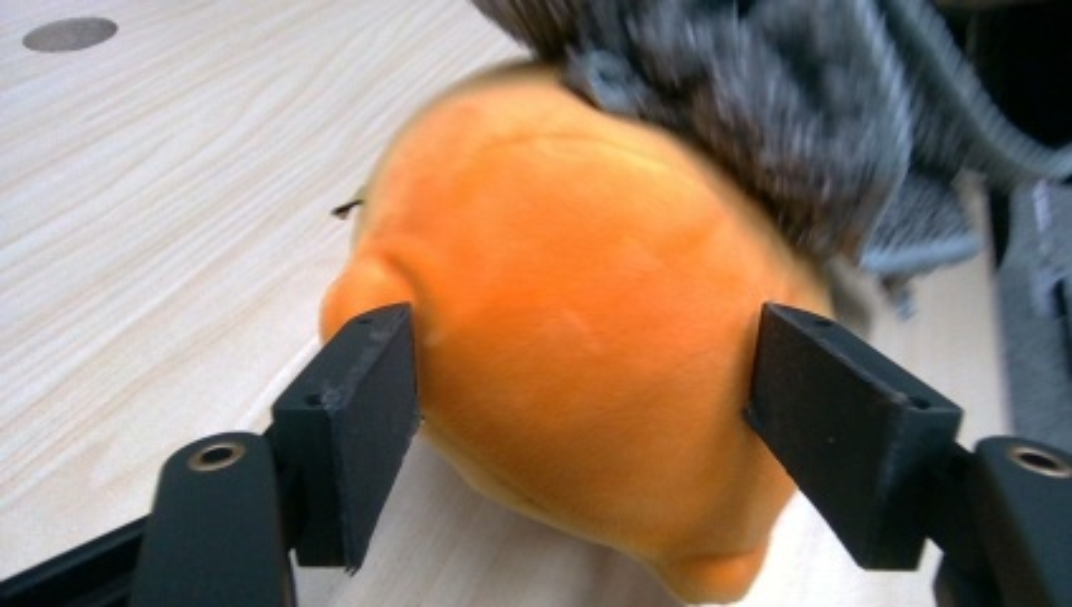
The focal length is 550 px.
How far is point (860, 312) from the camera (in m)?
0.214
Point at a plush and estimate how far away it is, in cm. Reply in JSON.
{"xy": [585, 259], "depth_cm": 8.5}
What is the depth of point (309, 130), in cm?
27.9
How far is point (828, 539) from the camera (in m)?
0.157
